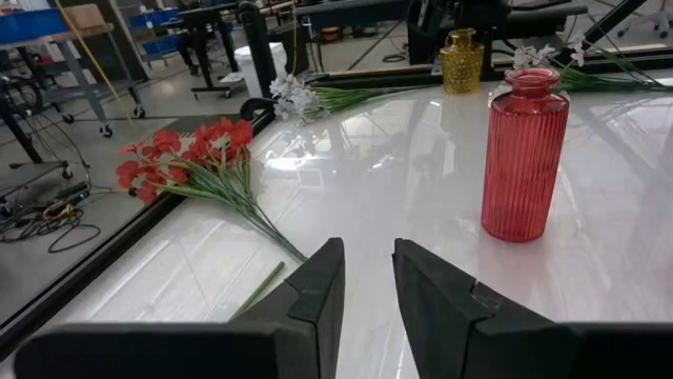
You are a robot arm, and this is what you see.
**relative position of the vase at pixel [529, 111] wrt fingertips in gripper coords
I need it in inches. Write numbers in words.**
Five inches right / one inch up / six inches forward.

